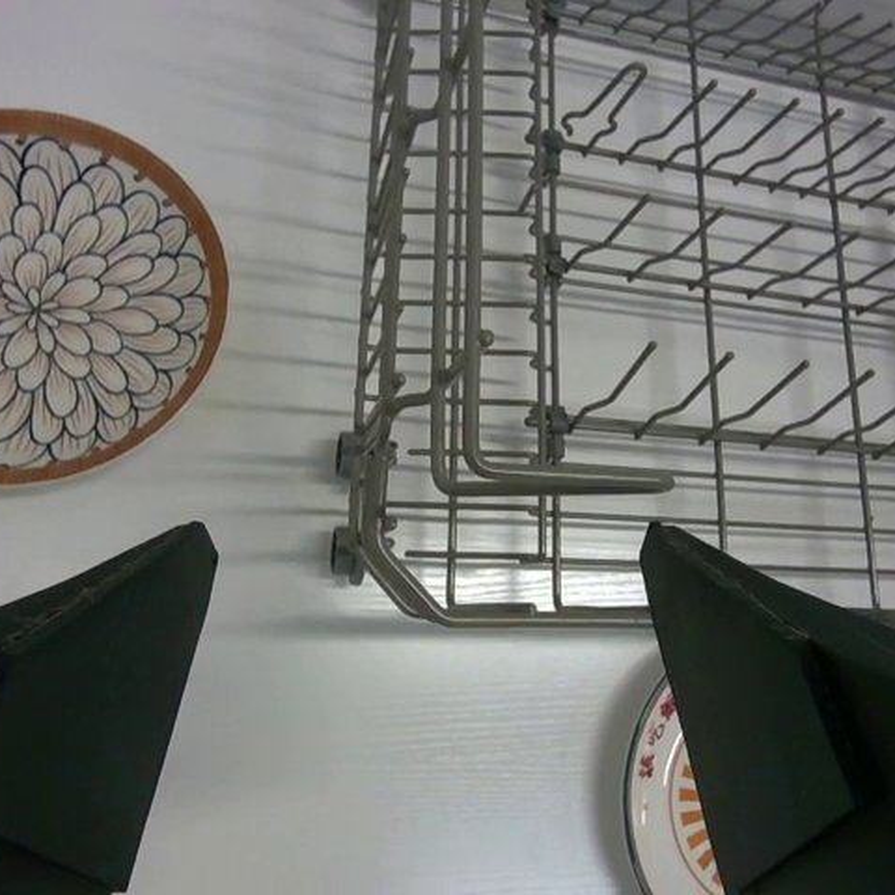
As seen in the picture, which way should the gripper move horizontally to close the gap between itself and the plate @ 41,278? Left.
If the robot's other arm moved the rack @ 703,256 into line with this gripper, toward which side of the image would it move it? Left.
